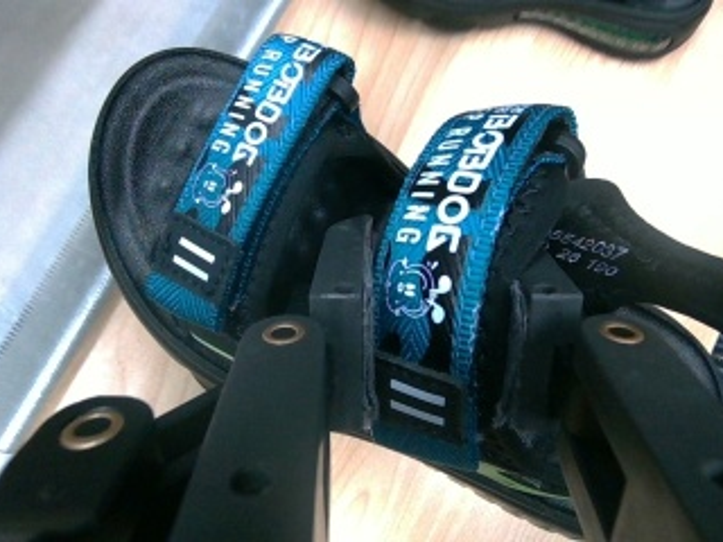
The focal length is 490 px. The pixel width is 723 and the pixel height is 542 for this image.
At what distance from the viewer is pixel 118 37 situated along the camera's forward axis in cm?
24.3

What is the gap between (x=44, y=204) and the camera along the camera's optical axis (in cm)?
23.3

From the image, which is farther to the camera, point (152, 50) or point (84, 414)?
point (152, 50)

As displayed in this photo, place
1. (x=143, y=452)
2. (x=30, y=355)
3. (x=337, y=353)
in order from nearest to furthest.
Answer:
(x=143, y=452) < (x=337, y=353) < (x=30, y=355)

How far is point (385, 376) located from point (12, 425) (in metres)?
0.209

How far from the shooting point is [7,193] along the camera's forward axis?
233 millimetres

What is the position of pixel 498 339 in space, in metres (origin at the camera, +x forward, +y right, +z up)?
(0.088, 0.025, -0.013)

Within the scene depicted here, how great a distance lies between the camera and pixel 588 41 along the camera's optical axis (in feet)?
0.837

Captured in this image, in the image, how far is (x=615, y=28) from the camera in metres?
0.239

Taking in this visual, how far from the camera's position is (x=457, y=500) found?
228 mm

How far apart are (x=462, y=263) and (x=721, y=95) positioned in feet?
0.877

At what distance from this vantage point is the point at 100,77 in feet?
0.788

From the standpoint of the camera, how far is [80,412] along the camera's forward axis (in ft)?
0.219

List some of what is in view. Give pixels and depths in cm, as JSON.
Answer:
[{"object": "toe strap", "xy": [251, 125], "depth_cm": 10.7}]

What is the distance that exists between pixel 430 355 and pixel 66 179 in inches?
8.55

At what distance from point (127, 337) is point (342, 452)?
0.366 feet

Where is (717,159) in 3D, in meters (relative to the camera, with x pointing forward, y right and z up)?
(0.252, 0.192, 0.060)
